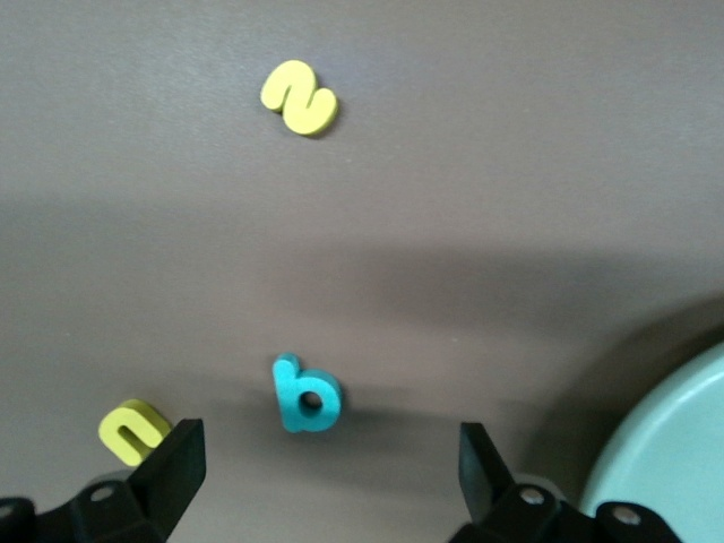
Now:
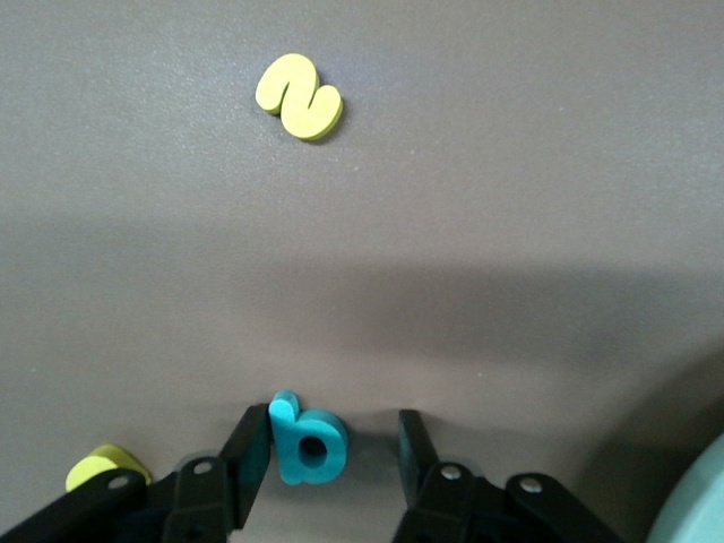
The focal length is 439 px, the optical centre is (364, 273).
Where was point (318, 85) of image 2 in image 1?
[316, 88]
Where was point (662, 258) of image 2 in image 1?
[611, 240]
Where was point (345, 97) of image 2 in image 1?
[340, 98]
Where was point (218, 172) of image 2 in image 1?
[228, 162]
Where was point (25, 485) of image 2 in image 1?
[63, 433]
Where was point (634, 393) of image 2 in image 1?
[585, 355]
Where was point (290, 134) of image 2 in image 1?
[291, 130]
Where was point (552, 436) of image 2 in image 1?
[516, 392]
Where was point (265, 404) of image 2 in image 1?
[269, 364]
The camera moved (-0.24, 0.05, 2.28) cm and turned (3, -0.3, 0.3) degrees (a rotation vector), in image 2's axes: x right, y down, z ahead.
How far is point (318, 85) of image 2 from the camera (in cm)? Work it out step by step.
Match in image 1: (316, 88)
Lens distortion: small
Without the rotation = (316, 88) rotated by (-3, 0.3, -0.3) degrees = (318, 115)
Shift in y = 115 - 85 = 30 px
Pixels from centre = 115 - 273 = -158 px
Depth = (focal length * move down - pixels from centre * move ahead) / shift = (439 * 0.05 - (-158) * 2.28) / 30 = (21.95 - (-360.24)) / 30 = 382.19 / 30 = 12.7 cm
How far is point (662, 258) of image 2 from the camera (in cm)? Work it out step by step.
Match in image 1: (611, 240)
Lens distortion: small
Without the rotation = (611, 240) rotated by (-3, 0.3, -0.3) degrees = (613, 262)
Shift in x = 613 - 662 = -49 px
Pixels from centre = 613 - 364 = 249 px
Depth = (focal length * move right - pixels from centre * move ahead) / shift = (439 * (-0.24) - 249 * 2.28) / (-49) = (-105.36 - 567.72) / (-49) = -673.08 / (-49) = 13.7 cm
